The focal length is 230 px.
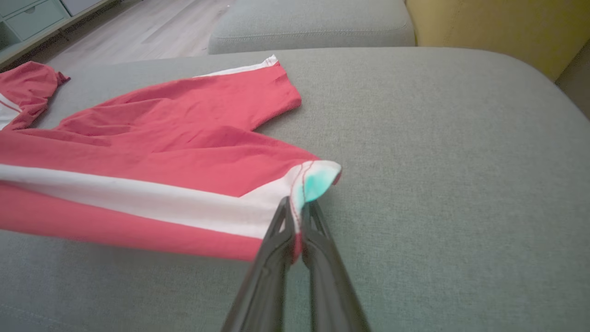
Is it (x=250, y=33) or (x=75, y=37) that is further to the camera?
(x=75, y=37)

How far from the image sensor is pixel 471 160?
228mm

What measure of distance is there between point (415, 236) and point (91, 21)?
10.896ft

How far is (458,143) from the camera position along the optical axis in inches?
9.51

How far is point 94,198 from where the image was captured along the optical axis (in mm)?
153

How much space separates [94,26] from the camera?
200.4cm

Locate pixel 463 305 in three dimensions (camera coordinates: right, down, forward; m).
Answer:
(0.124, 0.089, 0.162)

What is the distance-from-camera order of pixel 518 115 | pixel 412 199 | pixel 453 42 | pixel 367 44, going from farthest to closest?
pixel 367 44 → pixel 453 42 → pixel 518 115 → pixel 412 199

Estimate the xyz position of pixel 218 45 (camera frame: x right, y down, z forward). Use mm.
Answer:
(-210, -379, 612)

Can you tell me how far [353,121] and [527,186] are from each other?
0.595ft

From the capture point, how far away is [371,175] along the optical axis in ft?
0.74

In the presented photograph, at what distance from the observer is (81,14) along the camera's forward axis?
1.79 m

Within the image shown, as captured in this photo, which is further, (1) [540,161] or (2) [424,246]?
(1) [540,161]

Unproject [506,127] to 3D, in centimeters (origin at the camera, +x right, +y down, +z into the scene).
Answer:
(24.2, -6.5, 25.1)

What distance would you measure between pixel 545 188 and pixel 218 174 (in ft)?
1.00

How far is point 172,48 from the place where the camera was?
1.45 m

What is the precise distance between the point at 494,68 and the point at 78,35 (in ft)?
9.77

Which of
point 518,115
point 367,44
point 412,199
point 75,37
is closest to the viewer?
point 412,199

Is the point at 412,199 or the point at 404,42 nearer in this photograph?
the point at 412,199

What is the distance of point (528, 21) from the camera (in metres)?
0.41

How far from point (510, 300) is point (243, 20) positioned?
0.76 metres

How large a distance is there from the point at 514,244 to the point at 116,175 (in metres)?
0.34

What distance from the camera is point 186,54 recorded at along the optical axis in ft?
4.46
